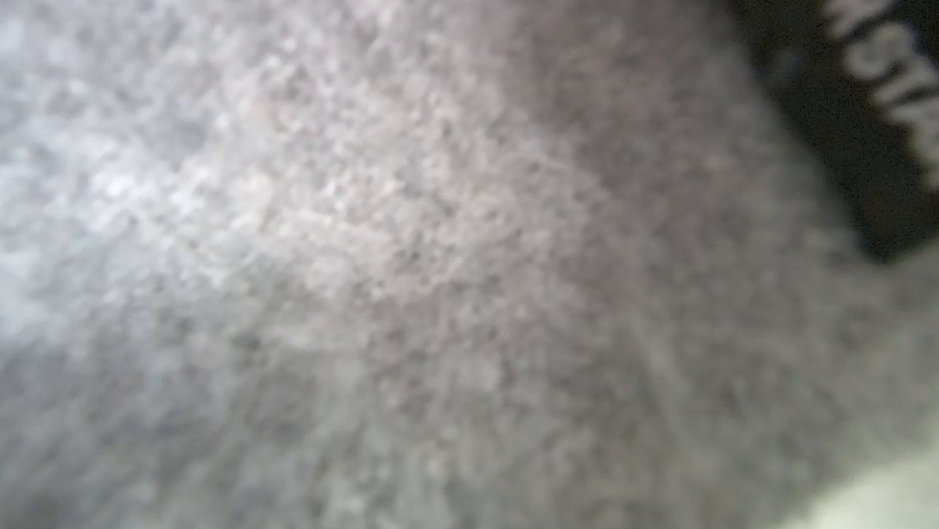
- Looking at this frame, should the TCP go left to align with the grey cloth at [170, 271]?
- yes
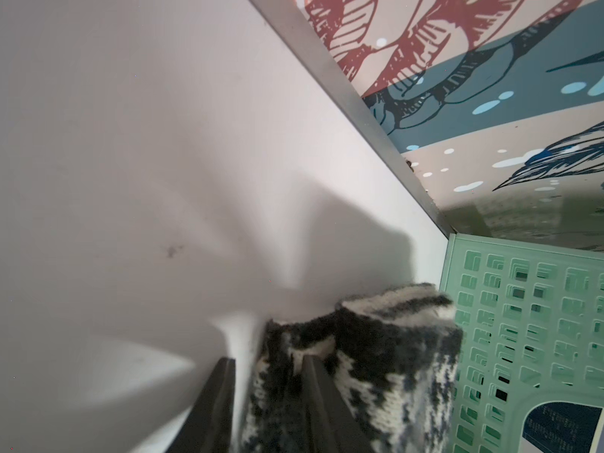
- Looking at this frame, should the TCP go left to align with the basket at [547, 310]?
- no
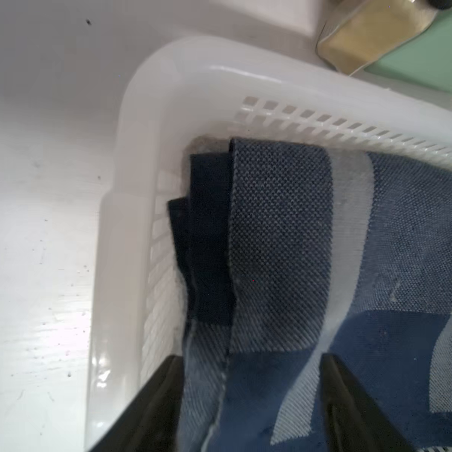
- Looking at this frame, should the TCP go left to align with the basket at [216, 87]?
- yes
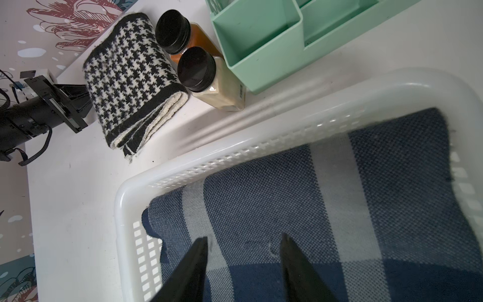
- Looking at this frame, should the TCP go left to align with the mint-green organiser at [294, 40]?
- no
